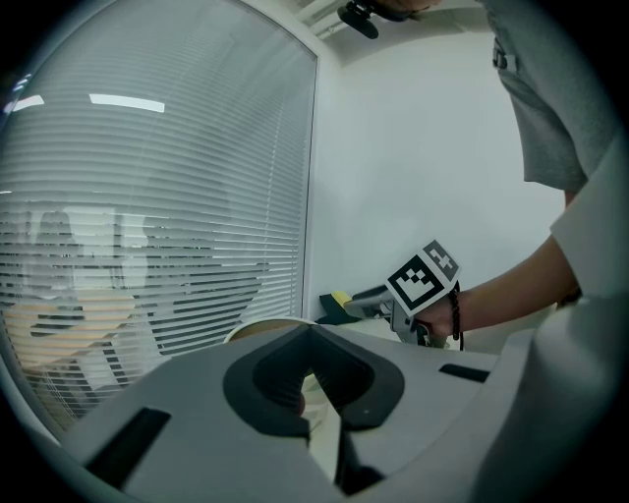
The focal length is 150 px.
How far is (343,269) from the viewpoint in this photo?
2.439 feet

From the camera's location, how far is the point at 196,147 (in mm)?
291

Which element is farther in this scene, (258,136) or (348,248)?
(348,248)

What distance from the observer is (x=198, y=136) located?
0.29 meters

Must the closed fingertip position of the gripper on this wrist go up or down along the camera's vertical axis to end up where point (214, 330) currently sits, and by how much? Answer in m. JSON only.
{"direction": "down", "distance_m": 0.191}

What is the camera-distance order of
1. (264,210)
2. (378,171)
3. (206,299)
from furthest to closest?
1. (378,171)
2. (264,210)
3. (206,299)

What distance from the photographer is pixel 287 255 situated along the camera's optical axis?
0.60 m

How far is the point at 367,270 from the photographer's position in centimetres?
73.5

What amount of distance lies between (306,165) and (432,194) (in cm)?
59.5

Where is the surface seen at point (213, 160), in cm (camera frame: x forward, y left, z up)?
(33.8, 29.0, 26.2)

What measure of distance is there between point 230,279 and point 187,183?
11.89 inches

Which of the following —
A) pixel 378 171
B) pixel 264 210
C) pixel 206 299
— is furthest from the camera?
pixel 378 171

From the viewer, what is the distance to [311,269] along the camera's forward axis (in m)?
0.69

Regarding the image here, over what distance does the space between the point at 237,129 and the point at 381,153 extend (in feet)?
2.16

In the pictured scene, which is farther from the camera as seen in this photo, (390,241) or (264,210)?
(390,241)

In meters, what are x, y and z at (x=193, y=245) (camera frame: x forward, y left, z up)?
(0.324, 0.317, 0.017)

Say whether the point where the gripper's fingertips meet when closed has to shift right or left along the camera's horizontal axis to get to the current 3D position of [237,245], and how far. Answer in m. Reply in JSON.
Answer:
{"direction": "left", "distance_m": 0.247}

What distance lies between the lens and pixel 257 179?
46.2 cm

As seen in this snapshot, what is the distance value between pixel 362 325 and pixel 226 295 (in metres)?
0.56

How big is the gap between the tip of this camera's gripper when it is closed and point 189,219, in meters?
0.41

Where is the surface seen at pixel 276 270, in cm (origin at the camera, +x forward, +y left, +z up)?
(56.6, 14.9, -7.5)

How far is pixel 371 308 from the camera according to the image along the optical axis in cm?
23.7

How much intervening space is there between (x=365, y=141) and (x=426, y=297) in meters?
0.85

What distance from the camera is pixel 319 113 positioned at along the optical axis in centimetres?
66.4

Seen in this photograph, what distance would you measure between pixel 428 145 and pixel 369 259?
643mm

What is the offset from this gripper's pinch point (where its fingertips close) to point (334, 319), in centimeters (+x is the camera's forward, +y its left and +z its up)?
(58.5, -9.0, -28.7)
